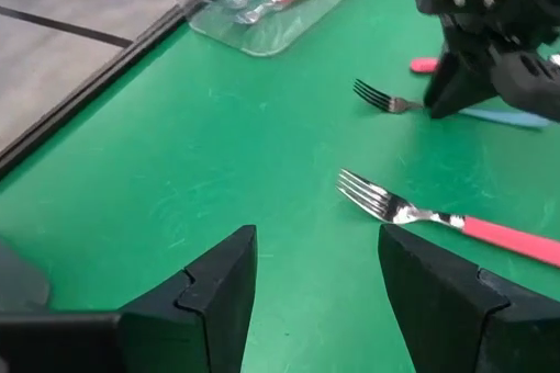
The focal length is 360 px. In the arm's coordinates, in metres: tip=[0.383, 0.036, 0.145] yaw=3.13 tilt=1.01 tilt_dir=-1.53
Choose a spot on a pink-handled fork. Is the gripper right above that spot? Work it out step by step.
Pink-handled fork: at (385, 206)
Going straight down, the gripper lands at: (321, 350)
Gap right in the picture ≈ 0.056 m
Gap up in the picture ≈ 0.101 m
Picture right, in the arm's axes = (cos(yaw), sin(yaw)) = (cos(3.13), sin(3.13)) = (-1.000, 0.012)
Picture up, in the arm's axes = (-sin(yaw), cos(yaw)) = (-0.012, -1.000)
Move = gap right * picture right + gap up * picture up = 0.056 * (-1.000, 0.012) + 0.101 * (-0.012, -1.000) = (-0.057, -0.100) m
Target = tip + move = (0.383, 0.036) + (-0.057, -0.100) = (0.326, -0.064) m
Distance to move = sqrt((-0.057)^2 + (-0.100)^2) = 0.115 m
Lined up (within 0.02 m)? 0.115 >= 0.02, so no
